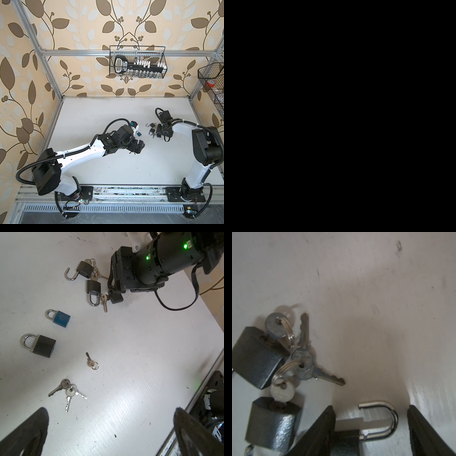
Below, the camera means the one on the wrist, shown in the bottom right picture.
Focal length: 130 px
The depth at the bench at (439,309) is 7.8 cm.
In camera coordinates, the open black padlock at (253,358) has a depth of 9.8 cm.
Seen from the camera, the spot at pixel (293,343) lies at a depth of 9.8 cm.
The spot at pixel (253,449) sits 12.0 cm from the camera.
